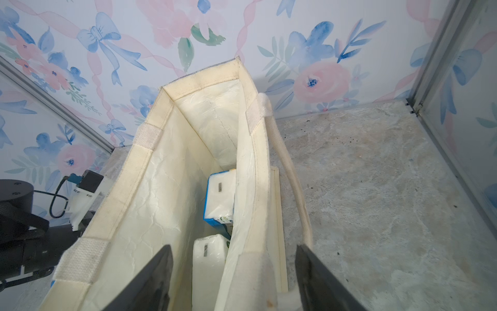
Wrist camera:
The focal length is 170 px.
fingertip plane to the white-sided tissue pack seen at (x=221, y=183): 221 millimetres
